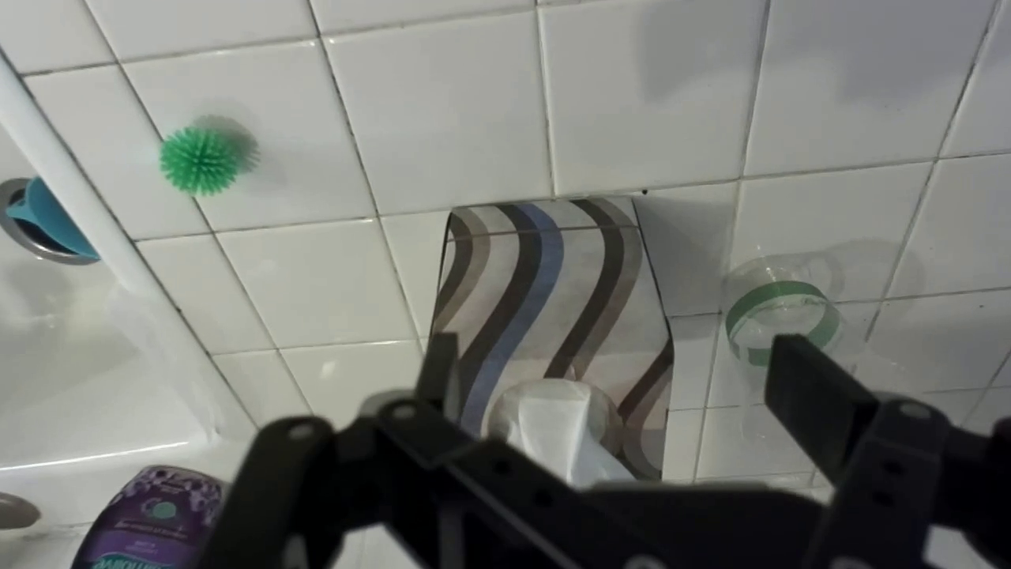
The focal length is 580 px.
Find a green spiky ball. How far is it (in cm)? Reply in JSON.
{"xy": [198, 148], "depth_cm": 31.0}
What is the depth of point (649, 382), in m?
0.27
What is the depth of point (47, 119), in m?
0.33
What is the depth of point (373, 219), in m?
0.37
